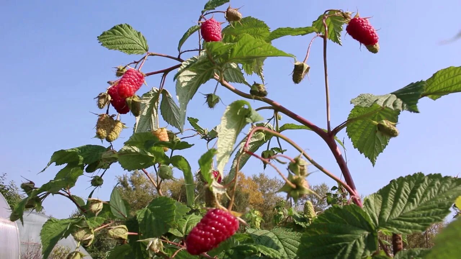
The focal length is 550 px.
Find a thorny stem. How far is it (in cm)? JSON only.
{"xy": [311, 126], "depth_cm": 32.6}
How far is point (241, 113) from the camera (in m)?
0.257
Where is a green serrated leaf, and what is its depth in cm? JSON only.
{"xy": [192, 81], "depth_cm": 32.7}
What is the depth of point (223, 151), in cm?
24.9
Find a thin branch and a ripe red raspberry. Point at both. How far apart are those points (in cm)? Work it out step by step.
Thin branch: pixel (326, 72), depth ~ 33.8 cm
Ripe red raspberry: pixel (211, 231), depth ~ 24.7 cm
Gap across the image ~ 10.5 cm
Depth gap = 33.8 - 24.7 = 9.1 cm
Distance = sqrt(gap across the image**2 + depth gap**2) = sqrt(10.5**2 + 9.1**2) = 13.9 cm
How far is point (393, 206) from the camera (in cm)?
28.1
